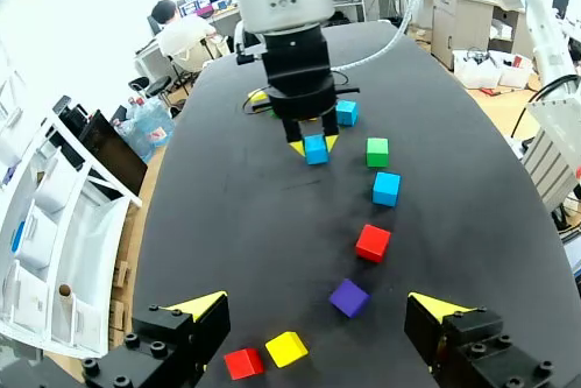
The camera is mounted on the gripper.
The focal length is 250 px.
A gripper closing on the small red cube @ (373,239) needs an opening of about 3.2 cm.
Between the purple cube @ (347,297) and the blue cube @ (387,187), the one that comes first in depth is the purple cube.
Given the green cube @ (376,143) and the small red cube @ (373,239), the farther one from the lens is the green cube.
